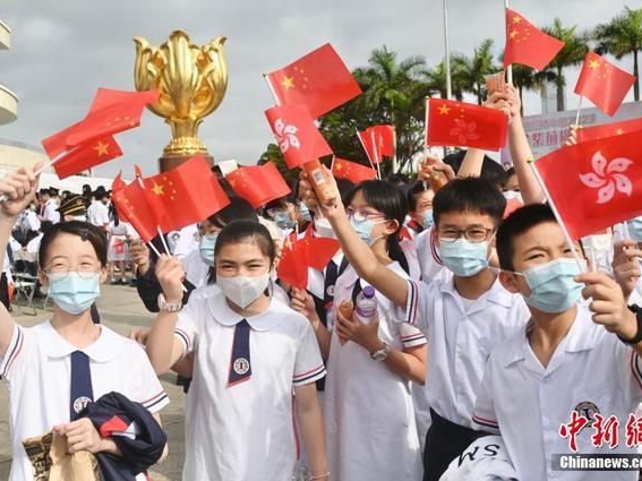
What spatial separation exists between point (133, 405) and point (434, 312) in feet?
3.51

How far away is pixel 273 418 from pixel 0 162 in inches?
1423

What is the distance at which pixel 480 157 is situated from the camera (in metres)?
3.26

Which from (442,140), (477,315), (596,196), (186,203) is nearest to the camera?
(596,196)

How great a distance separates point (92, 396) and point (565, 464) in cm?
139

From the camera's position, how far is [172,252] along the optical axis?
4710mm

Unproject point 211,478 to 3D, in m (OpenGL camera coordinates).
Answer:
(-0.38, -0.82, -2.21)

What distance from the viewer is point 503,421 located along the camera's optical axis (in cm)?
178

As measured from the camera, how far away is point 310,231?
11.4 feet

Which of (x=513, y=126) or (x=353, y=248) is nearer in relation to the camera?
(x=353, y=248)

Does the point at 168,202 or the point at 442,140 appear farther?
the point at 442,140

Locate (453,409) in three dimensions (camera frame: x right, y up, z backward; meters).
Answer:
(0.45, -0.58, -2.17)

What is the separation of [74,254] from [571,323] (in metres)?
1.57

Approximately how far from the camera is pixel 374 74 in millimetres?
30633

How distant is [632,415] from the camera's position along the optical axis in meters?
1.70

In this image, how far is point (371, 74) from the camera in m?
30.6

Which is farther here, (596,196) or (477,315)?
(477,315)

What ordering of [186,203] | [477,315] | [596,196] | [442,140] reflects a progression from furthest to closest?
[442,140] → [186,203] → [477,315] → [596,196]

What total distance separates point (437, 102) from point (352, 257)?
4.40 feet

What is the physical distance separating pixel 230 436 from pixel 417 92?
29.3 meters

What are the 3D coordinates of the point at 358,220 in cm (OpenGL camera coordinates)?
(17, 9, -292)

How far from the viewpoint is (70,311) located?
81.5 inches

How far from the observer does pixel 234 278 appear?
2291mm
